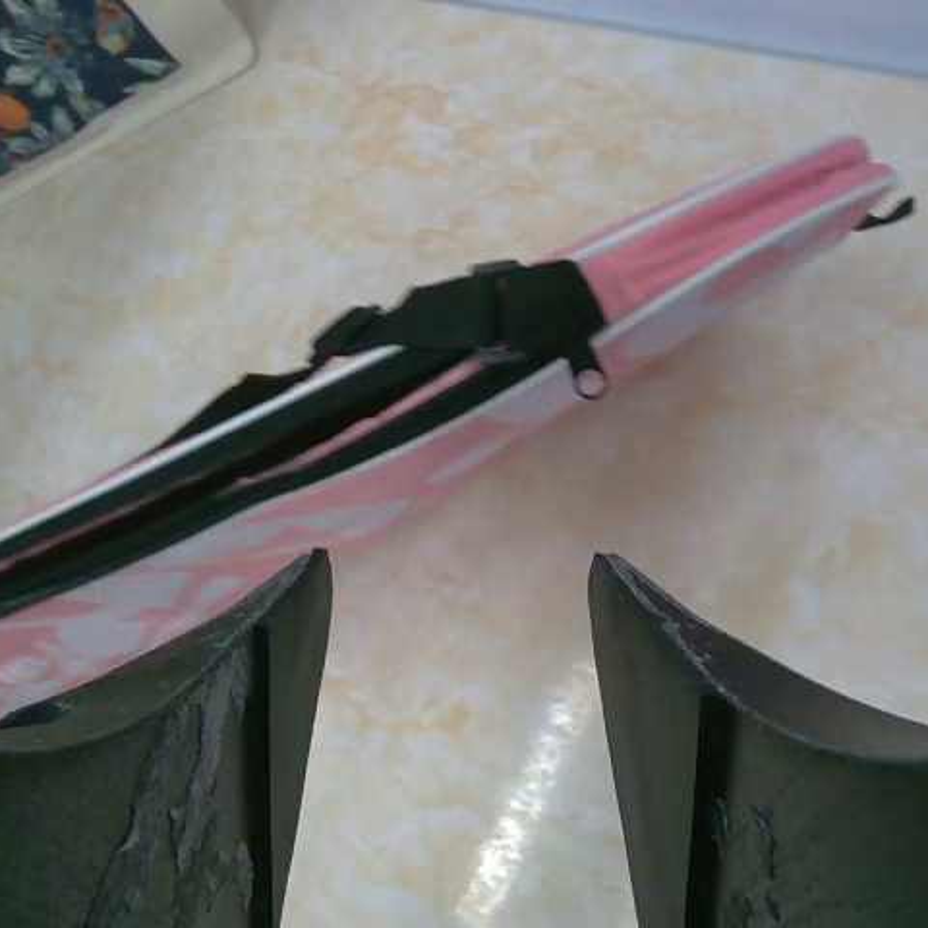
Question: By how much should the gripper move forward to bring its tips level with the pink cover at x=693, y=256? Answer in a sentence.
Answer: For the fingertips to be even with the pink cover at x=693, y=256, the arm must advance 107 millimeters.

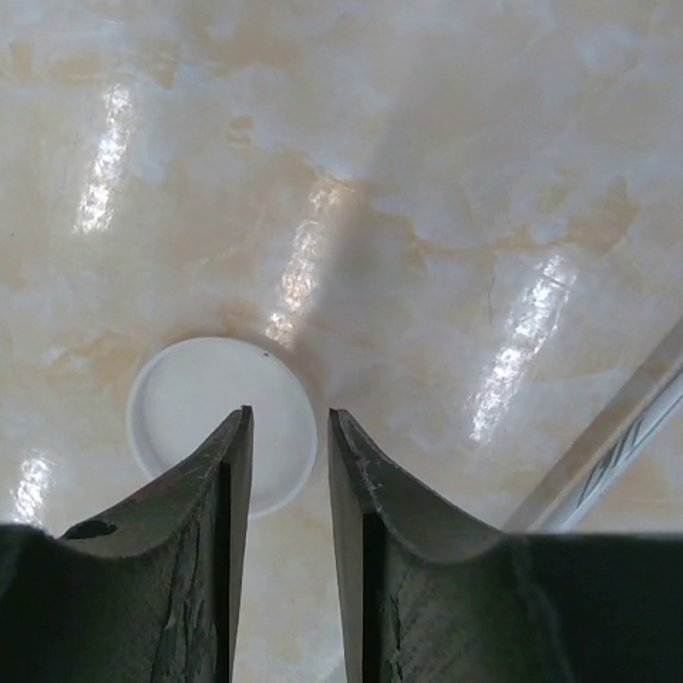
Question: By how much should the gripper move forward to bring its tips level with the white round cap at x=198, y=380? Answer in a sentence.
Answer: For the fingertips to be even with the white round cap at x=198, y=380, the arm must advance 33 millimeters.

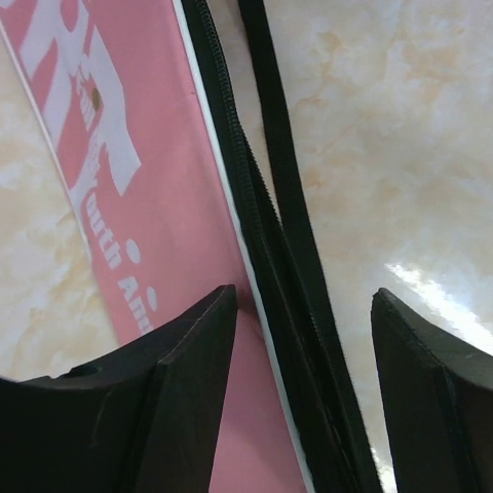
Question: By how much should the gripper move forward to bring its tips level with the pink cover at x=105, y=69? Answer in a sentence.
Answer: For the fingertips to be even with the pink cover at x=105, y=69, the arm must advance 114 millimeters.

